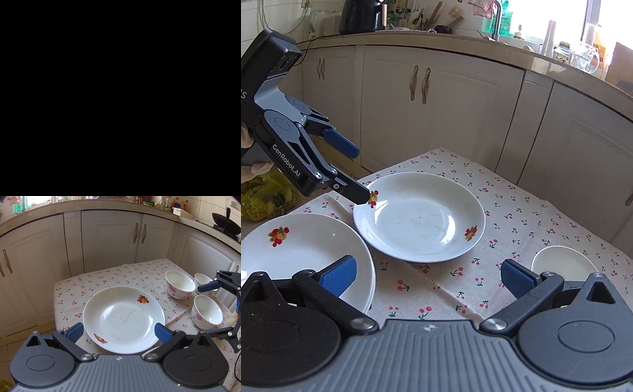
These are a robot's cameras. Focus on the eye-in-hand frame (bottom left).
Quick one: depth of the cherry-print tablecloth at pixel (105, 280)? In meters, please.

0.373 m from the camera.

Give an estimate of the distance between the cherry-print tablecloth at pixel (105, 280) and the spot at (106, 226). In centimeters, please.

Just about 36.2 cm.

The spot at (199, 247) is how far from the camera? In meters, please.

0.623 m.

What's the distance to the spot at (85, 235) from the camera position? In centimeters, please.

Approximately 50.1 cm.

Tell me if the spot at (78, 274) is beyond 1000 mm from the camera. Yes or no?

no

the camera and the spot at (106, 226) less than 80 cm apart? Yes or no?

yes

